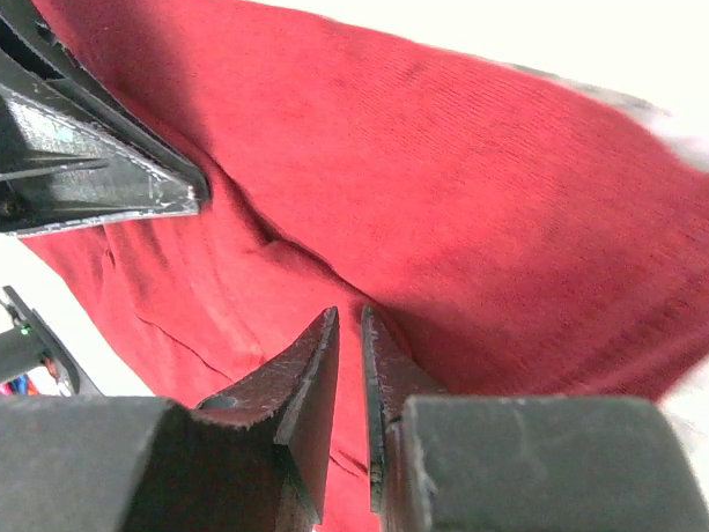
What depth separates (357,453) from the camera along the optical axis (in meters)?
0.180

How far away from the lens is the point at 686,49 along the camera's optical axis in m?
0.076

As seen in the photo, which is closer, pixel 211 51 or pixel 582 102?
pixel 582 102

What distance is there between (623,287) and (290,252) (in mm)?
105

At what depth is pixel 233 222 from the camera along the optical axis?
0.173m

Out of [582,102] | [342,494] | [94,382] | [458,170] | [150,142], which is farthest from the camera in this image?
[94,382]

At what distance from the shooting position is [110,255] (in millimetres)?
253

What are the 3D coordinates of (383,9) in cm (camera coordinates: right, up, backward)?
(0.7, 6.3, -11.0)

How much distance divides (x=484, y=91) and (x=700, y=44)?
1.48 inches

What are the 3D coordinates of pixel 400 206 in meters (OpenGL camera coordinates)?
(0.013, 0.017, -0.126)

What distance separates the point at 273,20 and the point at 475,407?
0.429ft

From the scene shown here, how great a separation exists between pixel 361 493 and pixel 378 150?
0.144 meters

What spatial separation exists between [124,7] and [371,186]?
4.87 inches

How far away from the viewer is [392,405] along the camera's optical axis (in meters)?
0.074

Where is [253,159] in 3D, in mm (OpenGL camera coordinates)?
(-35, 38, -160)

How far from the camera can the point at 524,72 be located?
0.095 meters

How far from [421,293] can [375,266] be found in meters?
0.017

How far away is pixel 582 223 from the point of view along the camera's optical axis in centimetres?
9.5

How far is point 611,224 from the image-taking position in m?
0.092

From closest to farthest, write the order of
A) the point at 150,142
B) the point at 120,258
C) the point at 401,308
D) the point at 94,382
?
the point at 401,308 < the point at 150,142 < the point at 120,258 < the point at 94,382

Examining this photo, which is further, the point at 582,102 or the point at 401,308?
the point at 401,308

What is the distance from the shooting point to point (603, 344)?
3.98 inches

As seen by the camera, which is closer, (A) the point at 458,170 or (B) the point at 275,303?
(A) the point at 458,170
